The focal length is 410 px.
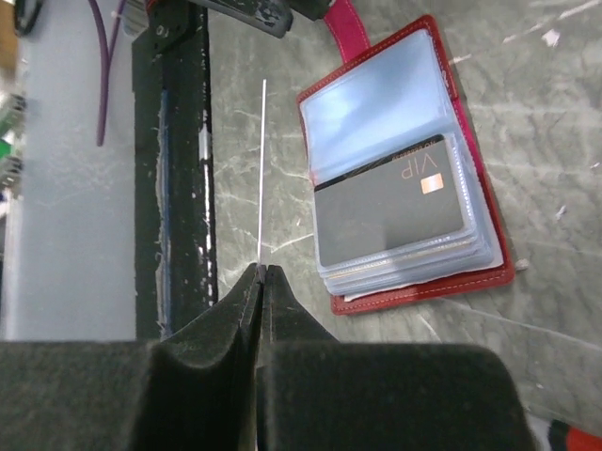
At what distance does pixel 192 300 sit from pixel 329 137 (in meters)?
0.189

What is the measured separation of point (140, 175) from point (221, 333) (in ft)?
1.252

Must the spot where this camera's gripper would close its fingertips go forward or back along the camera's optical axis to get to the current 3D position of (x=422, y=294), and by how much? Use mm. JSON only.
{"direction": "forward", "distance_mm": 71}

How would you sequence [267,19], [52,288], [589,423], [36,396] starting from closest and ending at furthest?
[36,396] < [589,423] < [267,19] < [52,288]

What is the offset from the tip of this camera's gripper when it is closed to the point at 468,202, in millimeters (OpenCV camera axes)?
(94, -29, 51)

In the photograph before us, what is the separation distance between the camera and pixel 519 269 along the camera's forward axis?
20.2cm

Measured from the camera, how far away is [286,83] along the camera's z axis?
31.2cm

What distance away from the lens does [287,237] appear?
29.6 centimetres

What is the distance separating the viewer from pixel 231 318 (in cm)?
9.1

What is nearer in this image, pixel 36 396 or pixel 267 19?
pixel 36 396

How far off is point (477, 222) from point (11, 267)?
29.28 inches

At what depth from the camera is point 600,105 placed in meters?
0.189

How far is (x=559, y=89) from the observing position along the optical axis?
19.9cm

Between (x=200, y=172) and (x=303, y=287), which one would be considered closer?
(x=303, y=287)

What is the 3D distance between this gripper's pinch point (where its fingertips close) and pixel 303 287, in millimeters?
136

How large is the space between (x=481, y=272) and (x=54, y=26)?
2.522 ft

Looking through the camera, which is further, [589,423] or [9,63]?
[9,63]

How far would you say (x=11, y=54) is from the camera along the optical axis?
222.4 centimetres

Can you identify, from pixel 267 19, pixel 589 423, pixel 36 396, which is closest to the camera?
pixel 36 396

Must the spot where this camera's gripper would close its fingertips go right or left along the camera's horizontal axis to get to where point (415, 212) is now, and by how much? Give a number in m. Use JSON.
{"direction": "right", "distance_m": 0.072}

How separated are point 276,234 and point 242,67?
152mm

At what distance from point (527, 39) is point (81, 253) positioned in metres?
0.504

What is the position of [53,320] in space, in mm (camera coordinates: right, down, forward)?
(-338, 130, 536)

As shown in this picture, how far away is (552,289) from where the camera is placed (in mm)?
193

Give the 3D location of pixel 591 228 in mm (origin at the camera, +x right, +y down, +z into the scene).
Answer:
(129, 1, 187)

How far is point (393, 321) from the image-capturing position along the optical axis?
0.239 metres

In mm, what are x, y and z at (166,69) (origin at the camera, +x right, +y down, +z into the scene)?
(-142, -164, 419)
